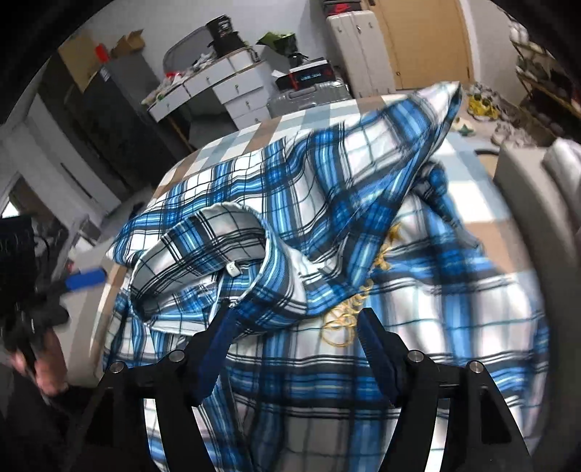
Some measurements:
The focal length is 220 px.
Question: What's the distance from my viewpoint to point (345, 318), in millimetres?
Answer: Its depth is about 172 millimetres.

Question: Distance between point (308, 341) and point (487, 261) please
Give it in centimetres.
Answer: They're about 17.0 centimetres apart.

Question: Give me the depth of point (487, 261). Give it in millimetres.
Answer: That's 141 millimetres.

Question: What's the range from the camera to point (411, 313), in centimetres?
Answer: Approximately 14.7 centimetres.

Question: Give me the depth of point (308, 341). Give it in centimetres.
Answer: That's 16.9 centimetres.

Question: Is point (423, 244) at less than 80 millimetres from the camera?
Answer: No.

